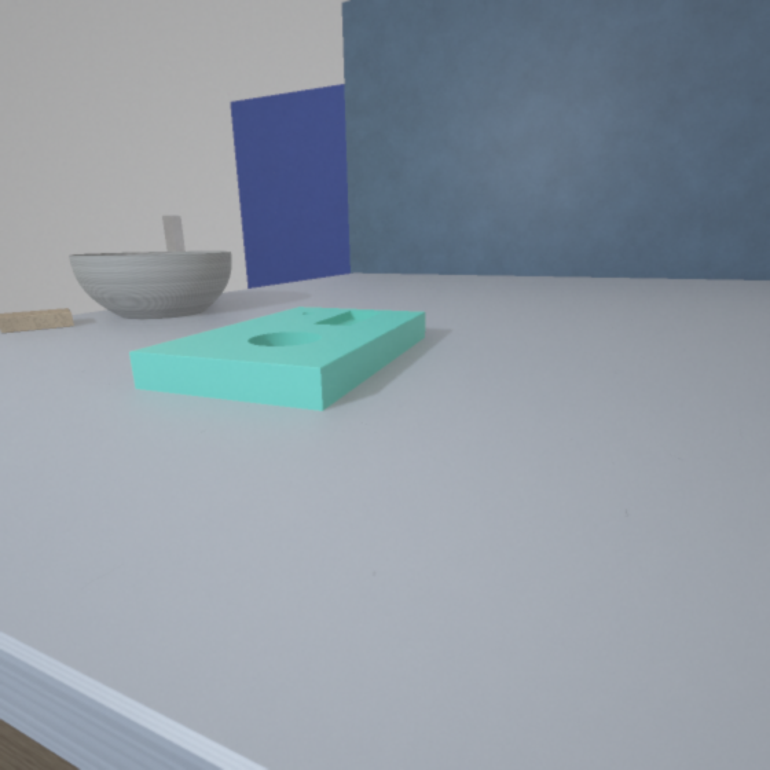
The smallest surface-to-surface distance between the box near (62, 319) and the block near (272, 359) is 24.2cm.
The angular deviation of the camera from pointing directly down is 73 deg.
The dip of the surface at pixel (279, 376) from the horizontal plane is 90 deg.
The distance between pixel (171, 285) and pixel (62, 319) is 11.3cm.
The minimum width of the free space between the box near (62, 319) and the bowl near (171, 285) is 2.5cm.
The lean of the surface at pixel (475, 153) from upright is 0 deg.
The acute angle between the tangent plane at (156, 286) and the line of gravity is 23 deg.
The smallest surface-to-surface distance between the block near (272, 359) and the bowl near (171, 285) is 14.6cm.
